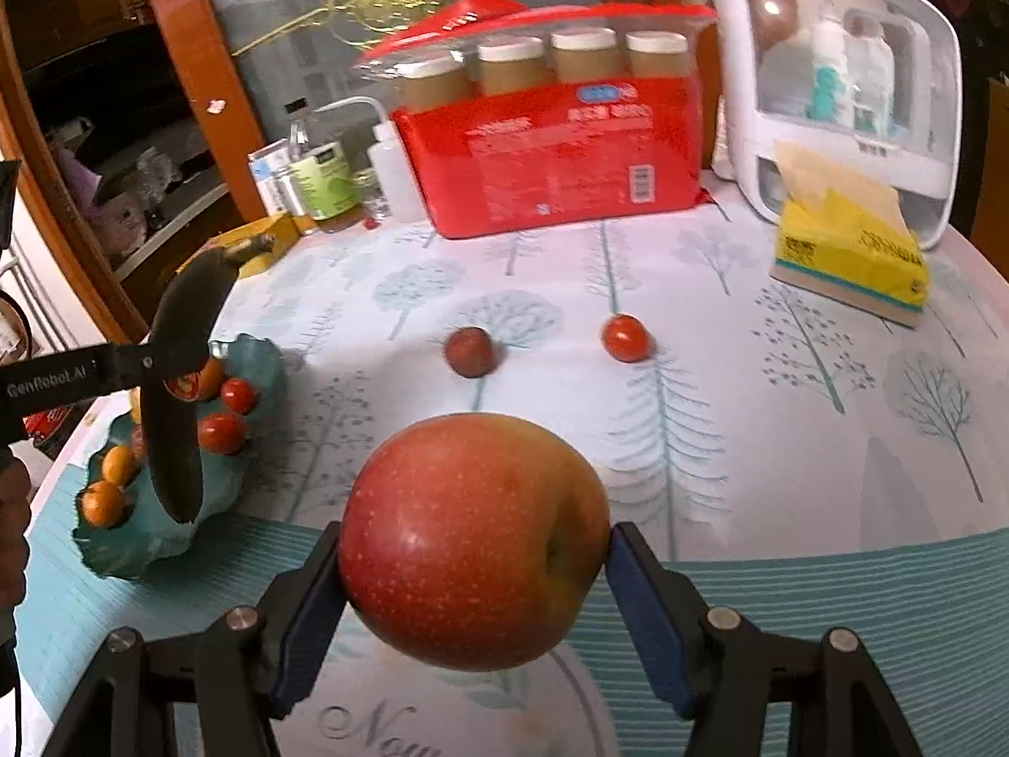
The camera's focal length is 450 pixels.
To wedge a folded napkin into the gap between the banana at pixel (177, 449) and the yellow tissue pack at pixel (853, 249), which side of the yellow tissue pack at pixel (853, 249) should it go against, from the camera's view: left or right?
left
Would the test x > width / 2 evaluate to true for the yellow tissue pack at pixel (853, 249)?
yes
With a close-up lens at one fixed working distance, which of the red apple at pixel (472, 538) or the cherry tomato at pixel (626, 337) would take more scanning to image completely?
the red apple
Horizontally speaking, is the banana at pixel (177, 449) between the red apple at pixel (472, 538) and the left edge of the image?
yes
If the image were rotated 180 degrees, which side would the plate at pixel (213, 480) be on, right or left?
right
If a slot were cut just big enough for the cherry tomato at pixel (626, 337) to pass through lying flat, could the red apple at pixel (472, 538) also pass through it?
no
